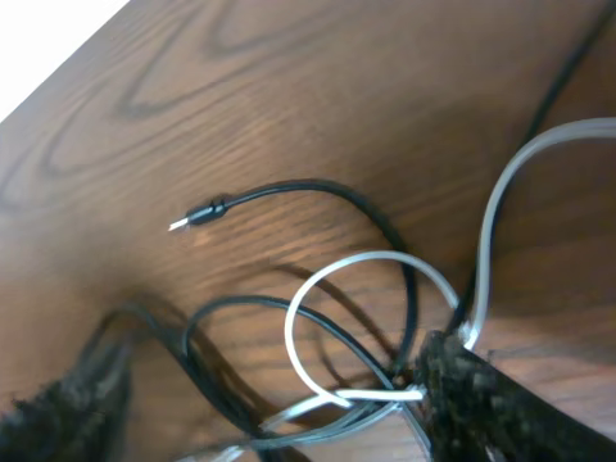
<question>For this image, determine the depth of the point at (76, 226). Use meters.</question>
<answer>0.313</answer>
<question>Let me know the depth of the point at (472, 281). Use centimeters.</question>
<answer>17.6</answer>
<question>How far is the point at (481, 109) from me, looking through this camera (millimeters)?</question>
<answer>188</answer>
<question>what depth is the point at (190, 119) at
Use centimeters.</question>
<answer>27.4</answer>
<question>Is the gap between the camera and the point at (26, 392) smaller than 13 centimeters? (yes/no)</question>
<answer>No.</answer>
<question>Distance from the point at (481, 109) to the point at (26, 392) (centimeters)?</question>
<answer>36.5</answer>
